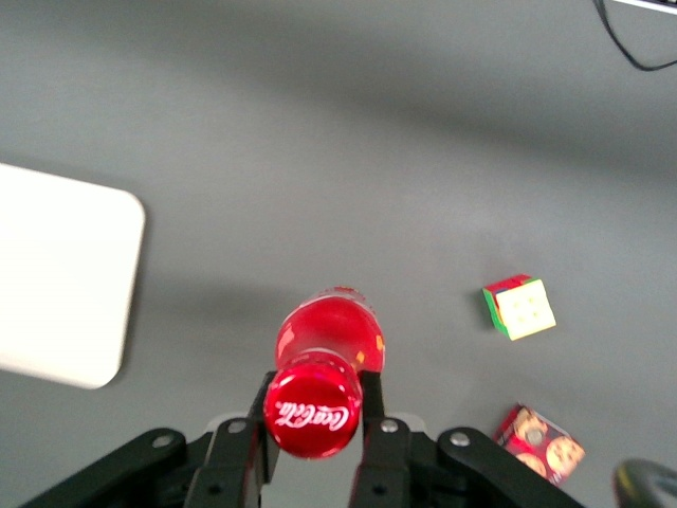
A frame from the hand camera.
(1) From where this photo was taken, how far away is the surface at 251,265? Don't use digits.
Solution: Fifty-four centimetres.
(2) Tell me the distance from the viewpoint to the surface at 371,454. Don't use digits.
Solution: Ten centimetres.
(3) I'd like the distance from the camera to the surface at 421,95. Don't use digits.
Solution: Fifty-one centimetres.
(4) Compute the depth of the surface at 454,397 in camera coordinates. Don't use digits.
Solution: Fifty-five centimetres.
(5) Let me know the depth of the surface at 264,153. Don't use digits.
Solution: Fifty-three centimetres.
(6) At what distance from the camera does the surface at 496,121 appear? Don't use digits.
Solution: Fifty-one centimetres.
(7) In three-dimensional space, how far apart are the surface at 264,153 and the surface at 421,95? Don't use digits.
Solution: Twenty-one centimetres.
